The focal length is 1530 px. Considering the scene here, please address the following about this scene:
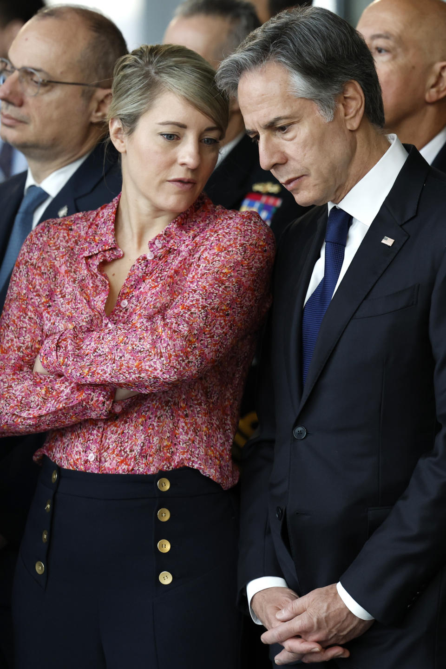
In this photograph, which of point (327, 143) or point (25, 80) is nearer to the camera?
point (327, 143)

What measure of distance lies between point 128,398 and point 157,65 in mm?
796

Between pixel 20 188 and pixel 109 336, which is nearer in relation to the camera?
pixel 109 336

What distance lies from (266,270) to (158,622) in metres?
0.85

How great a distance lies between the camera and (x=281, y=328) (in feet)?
11.4

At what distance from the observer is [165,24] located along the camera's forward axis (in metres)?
8.30

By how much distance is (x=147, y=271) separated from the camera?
3672 millimetres

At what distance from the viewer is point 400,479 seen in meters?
3.00

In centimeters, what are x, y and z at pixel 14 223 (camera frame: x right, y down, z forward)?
(-73, -39, 534)

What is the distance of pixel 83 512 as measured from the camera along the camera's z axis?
11.5 ft

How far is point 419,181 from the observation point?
3.13 metres

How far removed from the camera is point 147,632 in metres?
3.33

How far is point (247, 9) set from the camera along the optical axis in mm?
6105

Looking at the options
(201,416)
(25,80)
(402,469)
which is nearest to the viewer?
(402,469)

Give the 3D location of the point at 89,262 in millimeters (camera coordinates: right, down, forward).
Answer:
(-334, -181, 3812)

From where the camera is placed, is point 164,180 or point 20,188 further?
point 20,188

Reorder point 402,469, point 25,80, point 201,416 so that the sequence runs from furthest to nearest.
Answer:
point 25,80 > point 201,416 > point 402,469

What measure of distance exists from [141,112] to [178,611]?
46.6 inches

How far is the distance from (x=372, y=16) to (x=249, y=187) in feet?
3.06

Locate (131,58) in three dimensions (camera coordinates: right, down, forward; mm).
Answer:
(-225, -677, 3740)

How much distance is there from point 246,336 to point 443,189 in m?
0.75

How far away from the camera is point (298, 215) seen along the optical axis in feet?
15.8

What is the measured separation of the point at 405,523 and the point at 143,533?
795 mm
